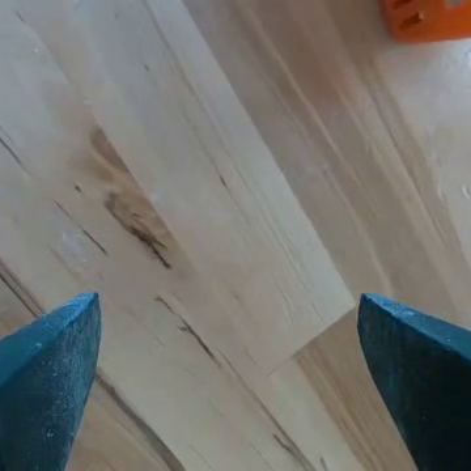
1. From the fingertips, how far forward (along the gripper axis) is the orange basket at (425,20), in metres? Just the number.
0.055
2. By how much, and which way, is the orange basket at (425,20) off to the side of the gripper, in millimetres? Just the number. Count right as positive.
63
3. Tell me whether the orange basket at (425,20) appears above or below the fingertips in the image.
above
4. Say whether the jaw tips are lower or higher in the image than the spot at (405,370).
higher
